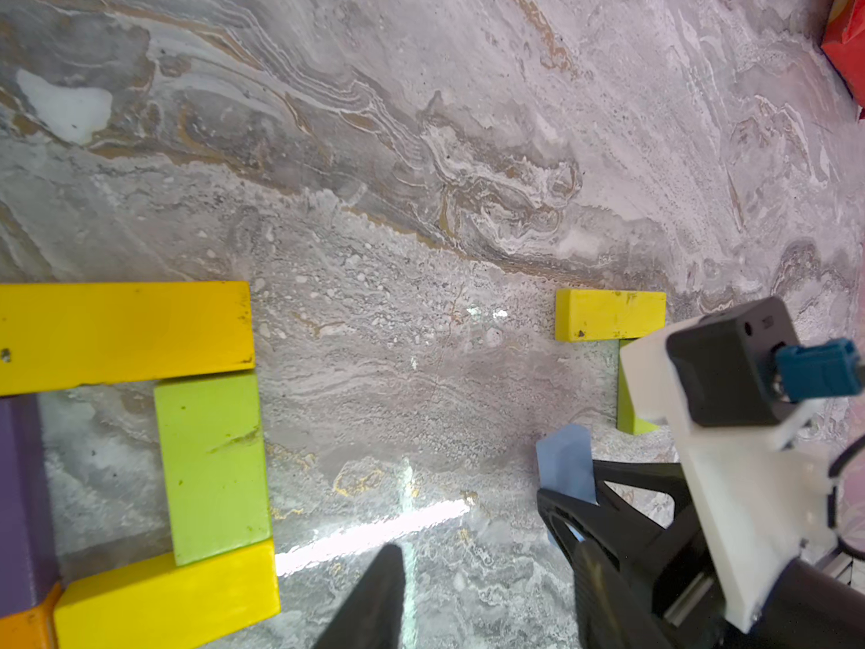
In the real world, how long is the lime green block at [210, 423] (cm)? Roughly is fine.
Answer:
6 cm.
What's the depth to the lime green block at [210, 423] (cm)? Roughly is fine.
Answer:
14 cm.
